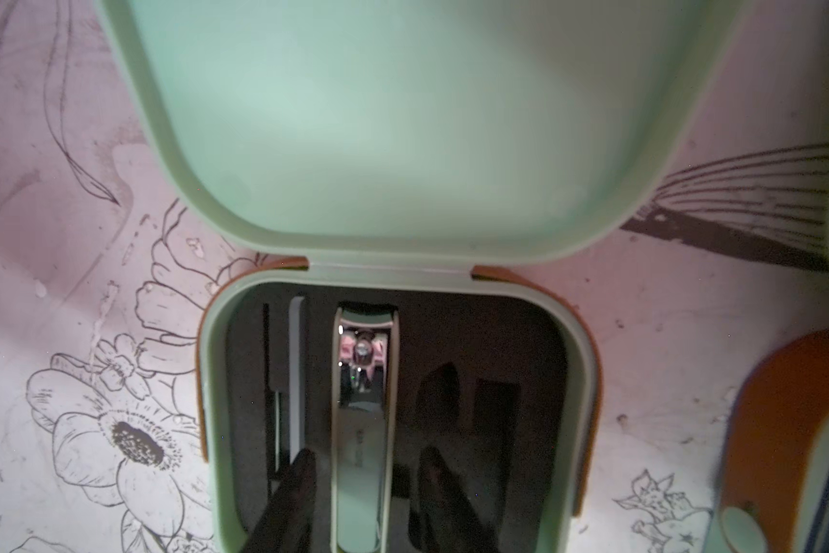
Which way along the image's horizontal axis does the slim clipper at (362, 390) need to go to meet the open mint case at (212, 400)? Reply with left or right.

left

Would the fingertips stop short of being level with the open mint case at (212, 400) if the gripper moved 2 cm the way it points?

no

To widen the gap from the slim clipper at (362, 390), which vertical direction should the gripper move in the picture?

down

